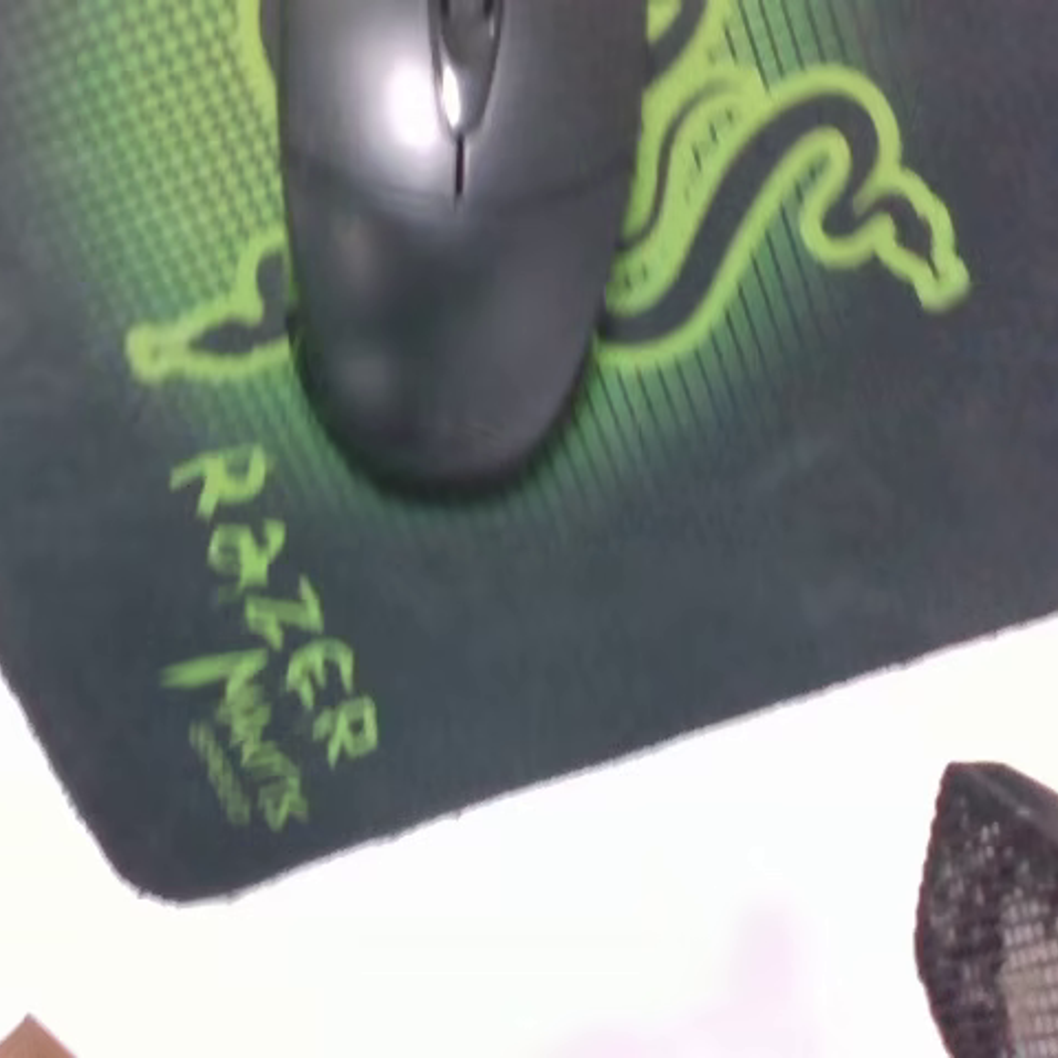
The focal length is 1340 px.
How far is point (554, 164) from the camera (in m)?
0.207
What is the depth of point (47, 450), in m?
0.259
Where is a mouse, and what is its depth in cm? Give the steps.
Pixel: (459, 133)
Opposite edges: (289, 244), (616, 244)
Size in pixels = 616 − 289 = 327 px
Real size ≈ 5.3 cm
Distance = focal length × real size / size in pixels = 1340 × 5.3 / 327 = 21.7 cm
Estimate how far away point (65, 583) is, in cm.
26.8
